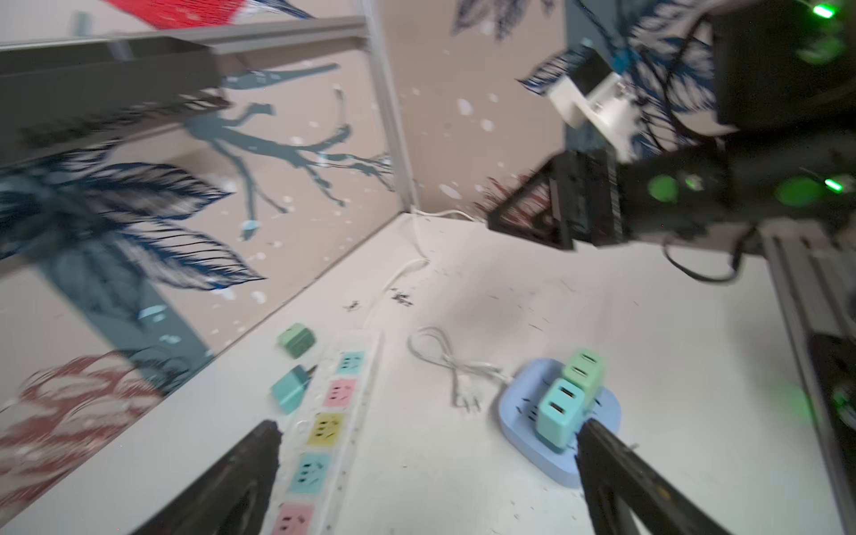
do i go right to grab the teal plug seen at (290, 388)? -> no
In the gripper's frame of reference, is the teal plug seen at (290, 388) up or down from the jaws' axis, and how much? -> down by 22.8 cm
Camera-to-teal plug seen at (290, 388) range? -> around 39.2 cm
